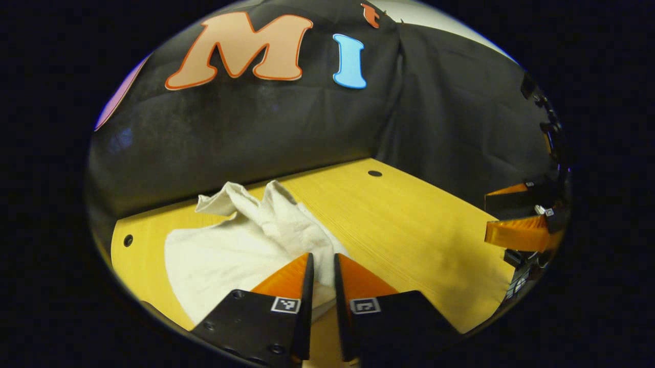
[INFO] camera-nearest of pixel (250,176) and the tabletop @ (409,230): tabletop @ (409,230)
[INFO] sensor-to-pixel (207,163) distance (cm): 29.6
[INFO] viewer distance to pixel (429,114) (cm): 61.1
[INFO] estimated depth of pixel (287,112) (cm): 37.8
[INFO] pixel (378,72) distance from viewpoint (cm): 51.7
